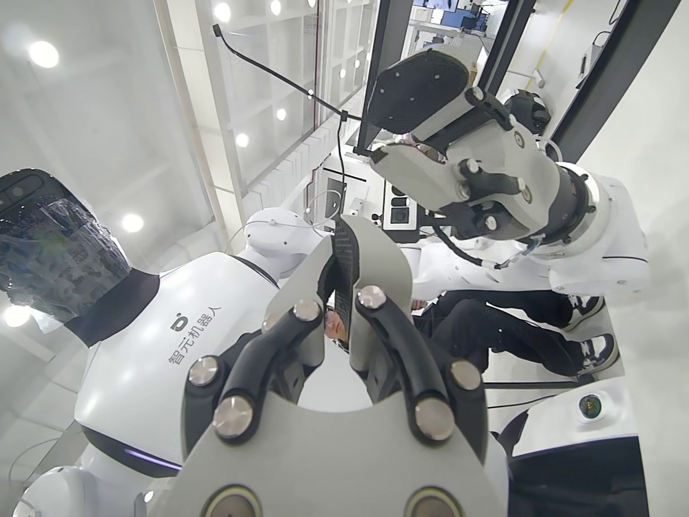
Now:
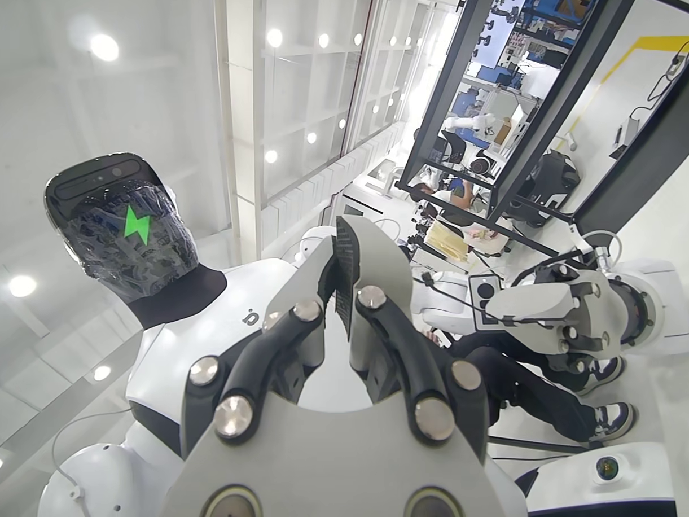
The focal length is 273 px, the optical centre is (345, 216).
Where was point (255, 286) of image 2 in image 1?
[186, 288]
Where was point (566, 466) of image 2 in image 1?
[552, 406]
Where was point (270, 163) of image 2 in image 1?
[242, 148]
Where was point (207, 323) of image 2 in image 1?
[136, 335]
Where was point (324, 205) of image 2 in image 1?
[306, 182]
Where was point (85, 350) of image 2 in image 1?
hidden
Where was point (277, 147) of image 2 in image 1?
[247, 129]
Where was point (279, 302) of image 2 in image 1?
on the gripper
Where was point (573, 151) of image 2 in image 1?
[541, 88]
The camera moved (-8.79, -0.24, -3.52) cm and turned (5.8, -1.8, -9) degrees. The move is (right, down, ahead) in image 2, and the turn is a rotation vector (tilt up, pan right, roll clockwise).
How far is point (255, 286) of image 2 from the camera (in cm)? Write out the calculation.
In image 1: (186, 288)
Lens distortion: small
Corrected for the turn = (186, 288) rotated by (-5.8, 1.8, 9) degrees = (182, 291)
Disparity in x = 182 - 255 = -73 px
Pixels from centre = 182 - 345 = -163 px
Depth = (focal length · move right - pixels from centre · move ahead) / disparity = (273 · (-8.79) - (-163) · (-3.52)) / (-73) = (-2399.67 - 573.76) / (-73) = -2973.43 / (-73) = 40.7 cm
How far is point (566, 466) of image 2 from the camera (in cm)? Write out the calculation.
In image 1: (552, 406)
Lens distortion: too large to triangulate
Depth by eye ≈ 53.7 cm
